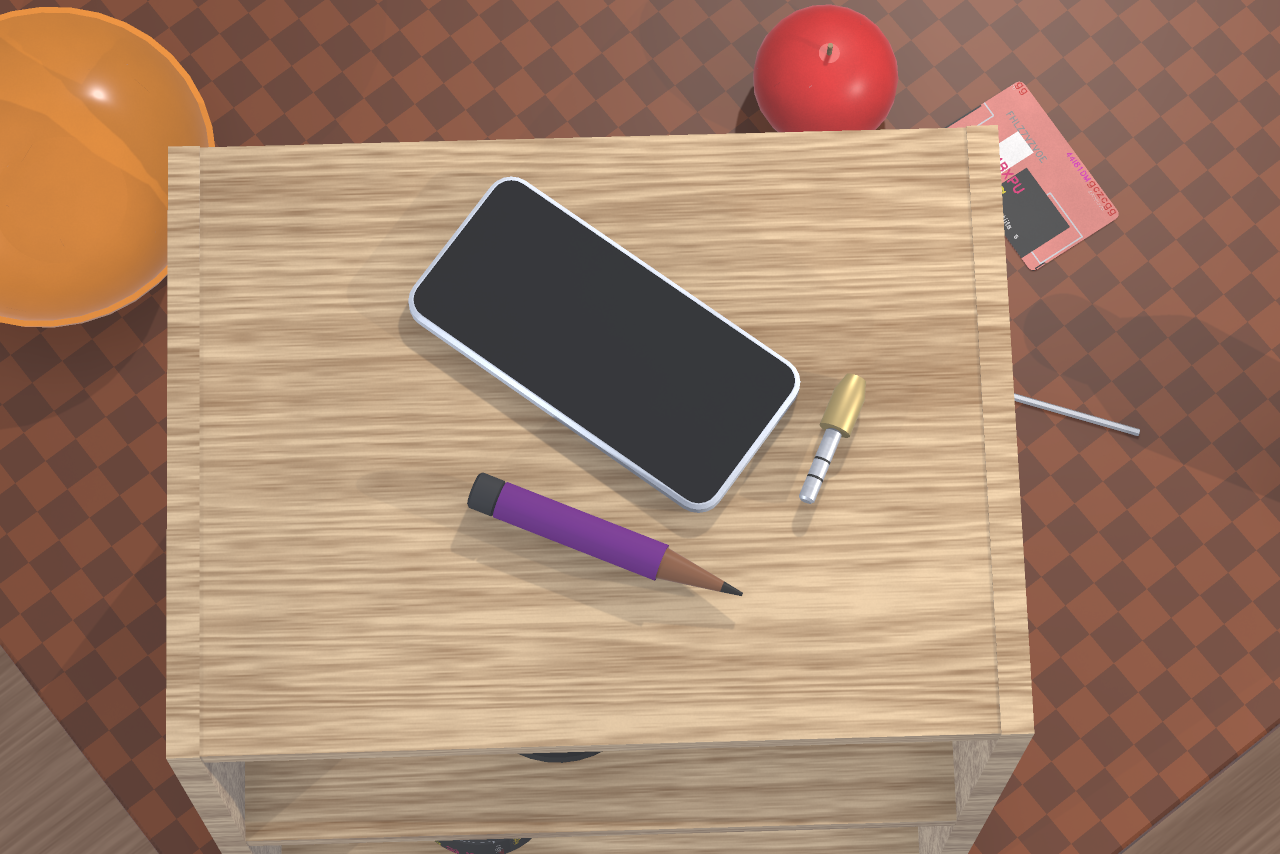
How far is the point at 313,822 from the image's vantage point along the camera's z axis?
159.5cm

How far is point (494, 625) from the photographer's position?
1.427 metres

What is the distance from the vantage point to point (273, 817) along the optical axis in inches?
62.82

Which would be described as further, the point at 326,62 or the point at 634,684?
the point at 326,62

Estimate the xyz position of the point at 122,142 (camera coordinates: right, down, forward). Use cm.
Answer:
(-25.6, -14.1, 188.3)

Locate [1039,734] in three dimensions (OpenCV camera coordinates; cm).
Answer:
(19.0, 14.6, 181.1)

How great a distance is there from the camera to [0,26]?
185.1 centimetres

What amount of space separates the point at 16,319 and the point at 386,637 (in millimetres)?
449

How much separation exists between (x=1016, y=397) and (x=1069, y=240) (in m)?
0.086

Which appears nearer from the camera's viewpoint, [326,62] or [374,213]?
[374,213]

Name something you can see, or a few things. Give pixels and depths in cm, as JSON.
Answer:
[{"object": "plug", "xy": [834, 428], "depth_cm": 144.1}]

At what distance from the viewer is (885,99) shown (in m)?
1.849

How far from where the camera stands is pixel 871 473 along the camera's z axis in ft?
4.740

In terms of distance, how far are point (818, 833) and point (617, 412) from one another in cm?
40.5

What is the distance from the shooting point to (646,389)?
1445 millimetres

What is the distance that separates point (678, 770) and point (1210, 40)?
1.738ft

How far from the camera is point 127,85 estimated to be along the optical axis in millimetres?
1873
